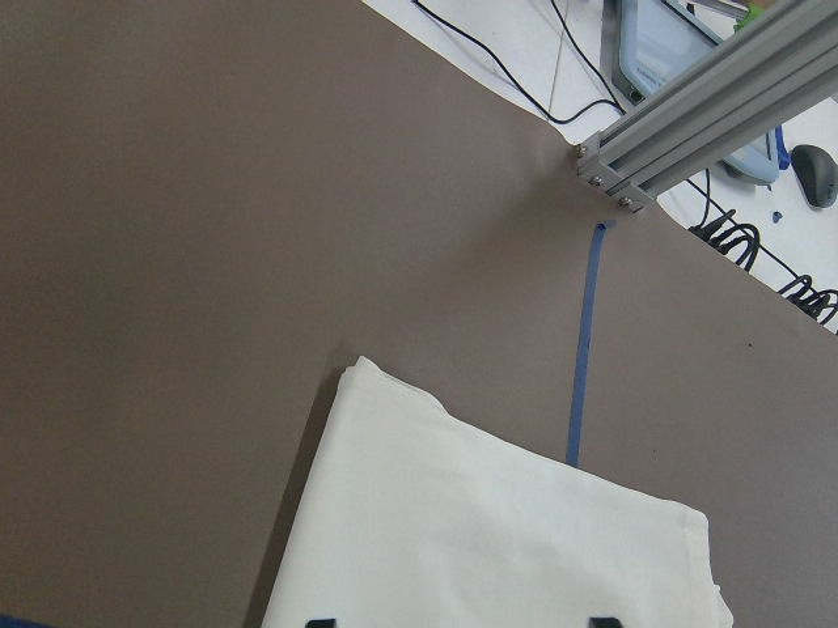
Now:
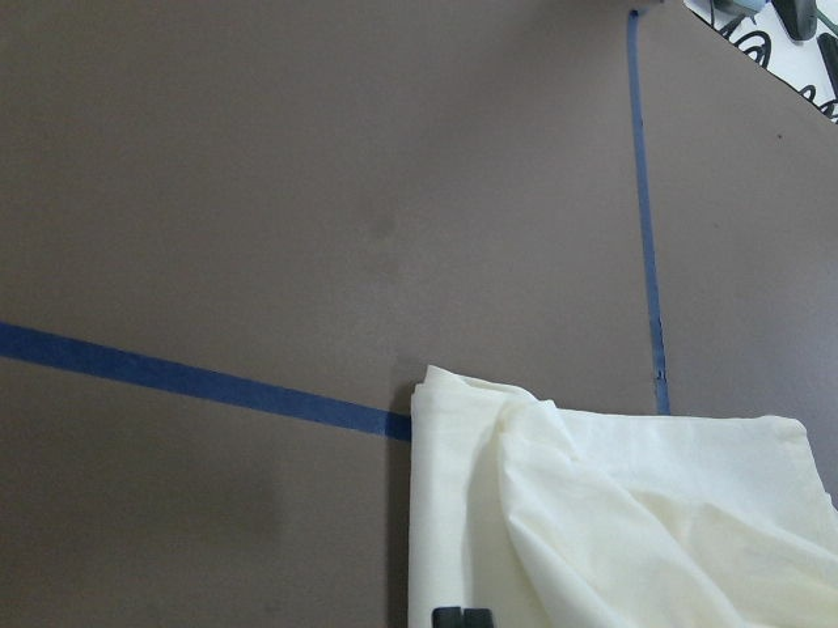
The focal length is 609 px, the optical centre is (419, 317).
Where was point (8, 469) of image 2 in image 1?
out of view
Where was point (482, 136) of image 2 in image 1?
[404, 364]
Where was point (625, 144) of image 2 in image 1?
[561, 362]
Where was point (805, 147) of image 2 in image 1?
[776, 351]
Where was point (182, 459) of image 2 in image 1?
out of view
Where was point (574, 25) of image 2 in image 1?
[531, 240]
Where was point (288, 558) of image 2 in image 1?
out of view
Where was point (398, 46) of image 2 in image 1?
[337, 277]
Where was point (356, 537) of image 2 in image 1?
out of view
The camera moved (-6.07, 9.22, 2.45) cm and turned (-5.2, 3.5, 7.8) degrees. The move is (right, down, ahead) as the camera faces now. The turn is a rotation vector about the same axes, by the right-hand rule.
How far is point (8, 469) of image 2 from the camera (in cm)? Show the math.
Match in image 1: out of view, so can't triangulate
Estimated depth ≈ 16.6 cm
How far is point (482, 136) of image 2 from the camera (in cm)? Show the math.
Match in image 1: (404, 364)
Lens distortion: small
Without the rotation = (404, 364) rotated by (5.2, -3.5, -7.8) degrees = (370, 313)
Shift in y = 313 - 136 = 177 px
Pixels from centre = 313 - 317 = -4 px
Depth = (focal length * move down - pixels from centre * move ahead) / shift = (609 * 9.22 - (-4) * 2.45) / 177 = (5614.98 - (-9.8)) / 177 = 5624.78 / 177 = 31.8 cm
